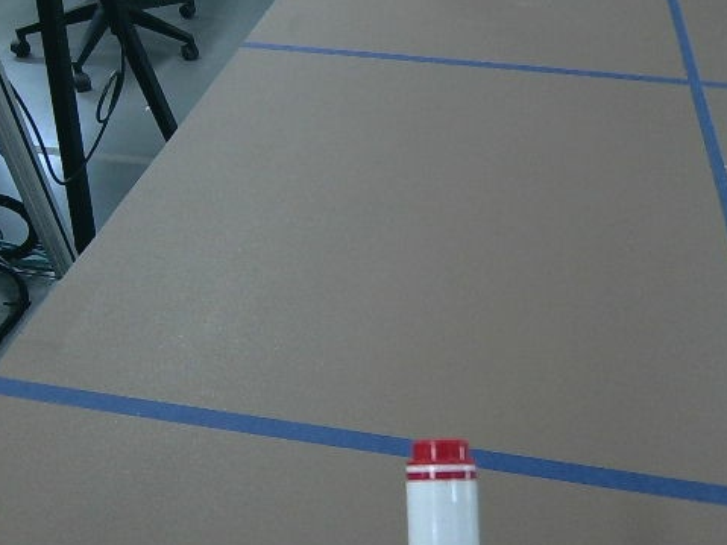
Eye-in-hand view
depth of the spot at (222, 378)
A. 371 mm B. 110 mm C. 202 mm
A.
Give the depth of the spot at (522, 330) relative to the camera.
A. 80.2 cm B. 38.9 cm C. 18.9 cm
B.
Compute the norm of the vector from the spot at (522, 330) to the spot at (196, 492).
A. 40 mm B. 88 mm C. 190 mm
C.
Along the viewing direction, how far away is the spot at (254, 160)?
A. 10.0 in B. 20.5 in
B.
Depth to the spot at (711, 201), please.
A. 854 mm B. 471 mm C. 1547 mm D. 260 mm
B.
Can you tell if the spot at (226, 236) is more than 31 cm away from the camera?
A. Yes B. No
A.
